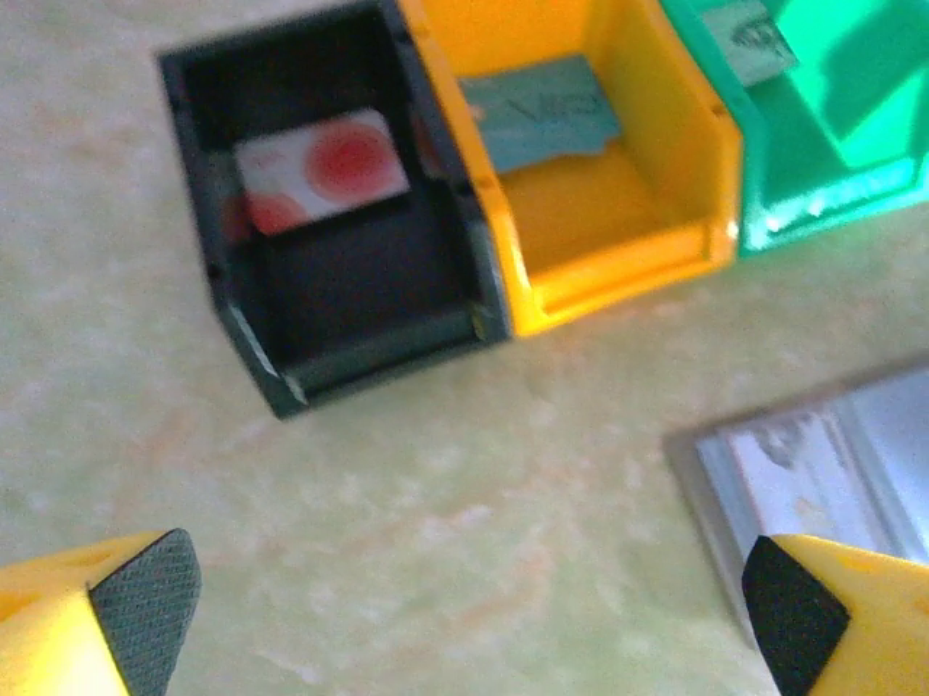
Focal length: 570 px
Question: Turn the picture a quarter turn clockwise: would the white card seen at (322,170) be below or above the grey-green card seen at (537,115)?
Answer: Above.

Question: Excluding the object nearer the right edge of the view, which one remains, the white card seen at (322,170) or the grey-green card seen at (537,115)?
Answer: The white card.

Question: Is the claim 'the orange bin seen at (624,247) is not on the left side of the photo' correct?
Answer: Yes.

